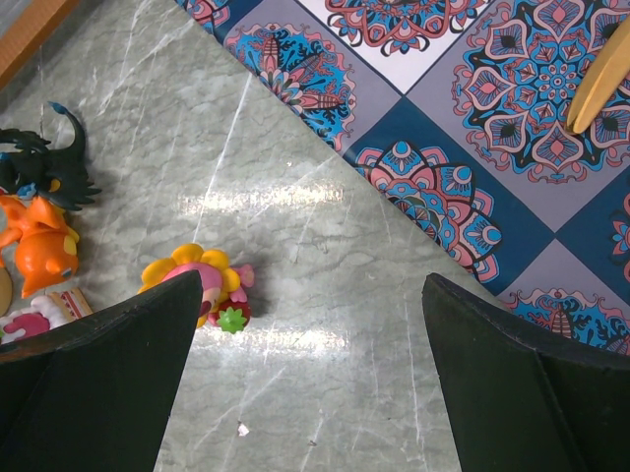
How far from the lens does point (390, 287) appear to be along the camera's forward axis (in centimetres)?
23.5

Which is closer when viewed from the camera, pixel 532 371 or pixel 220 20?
pixel 532 371

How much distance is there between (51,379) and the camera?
70 mm

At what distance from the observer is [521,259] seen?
20.7cm

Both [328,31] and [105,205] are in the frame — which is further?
[105,205]

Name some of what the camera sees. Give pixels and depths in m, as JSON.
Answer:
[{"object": "gold utensil", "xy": [600, 80], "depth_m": 0.201}]

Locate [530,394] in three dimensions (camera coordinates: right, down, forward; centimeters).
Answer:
(3.8, 3.0, 7.1)

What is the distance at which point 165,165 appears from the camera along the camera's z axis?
277mm

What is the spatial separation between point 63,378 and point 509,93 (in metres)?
0.24

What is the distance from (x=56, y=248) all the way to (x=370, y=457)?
256 millimetres

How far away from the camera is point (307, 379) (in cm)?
24.9

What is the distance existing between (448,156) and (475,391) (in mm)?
155

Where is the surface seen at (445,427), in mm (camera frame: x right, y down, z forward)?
(72, 114, 226)

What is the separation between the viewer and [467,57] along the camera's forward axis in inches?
8.73

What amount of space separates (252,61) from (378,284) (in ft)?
0.54

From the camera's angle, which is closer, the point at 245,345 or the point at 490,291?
the point at 490,291

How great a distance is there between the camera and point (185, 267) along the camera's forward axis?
213 mm

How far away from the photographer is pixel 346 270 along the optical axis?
9.53 inches
